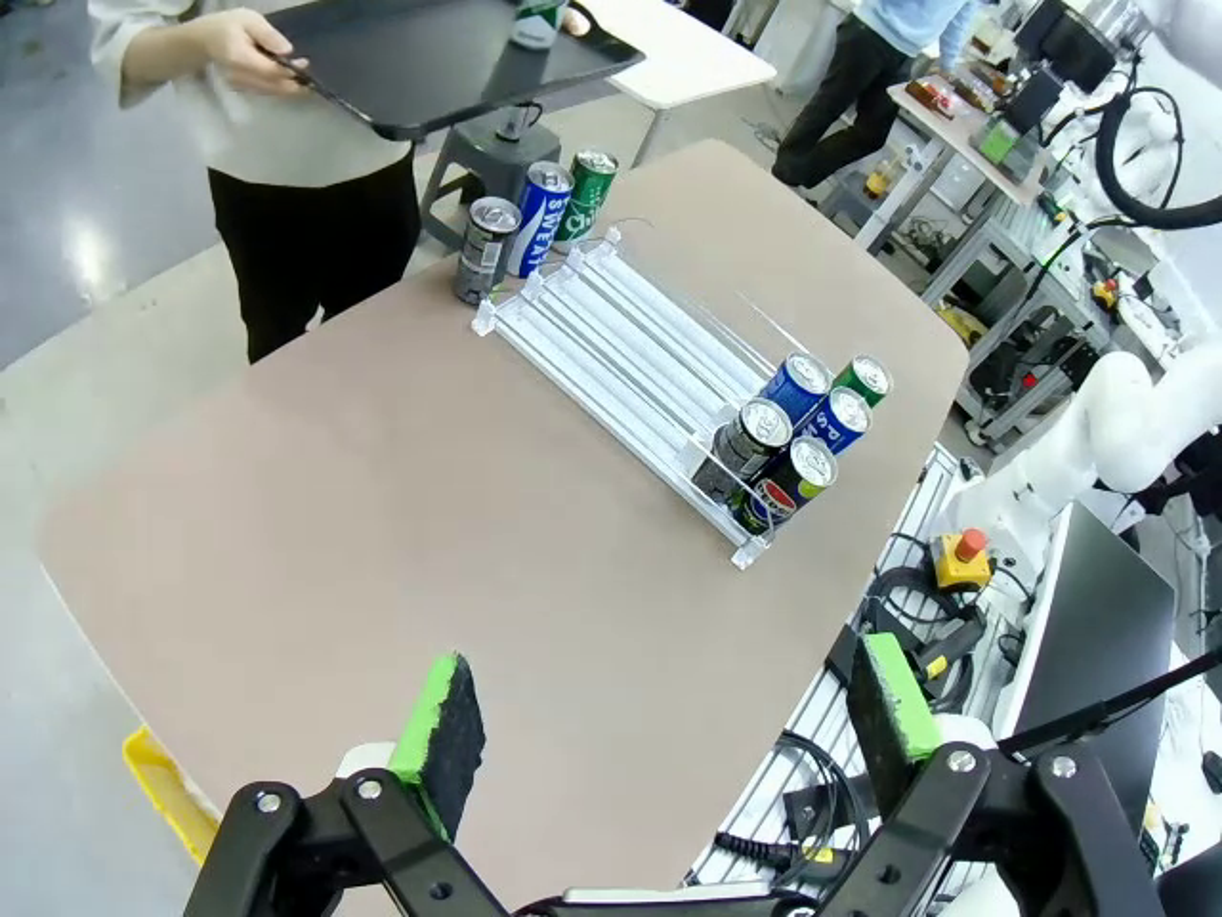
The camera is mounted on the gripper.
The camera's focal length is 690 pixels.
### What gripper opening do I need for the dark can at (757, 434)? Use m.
About 0.055 m.

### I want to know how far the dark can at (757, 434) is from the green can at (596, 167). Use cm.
Somewhere around 36.3 cm.

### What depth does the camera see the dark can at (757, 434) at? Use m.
0.603 m.

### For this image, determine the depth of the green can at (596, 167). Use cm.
It's 72.9 cm away.

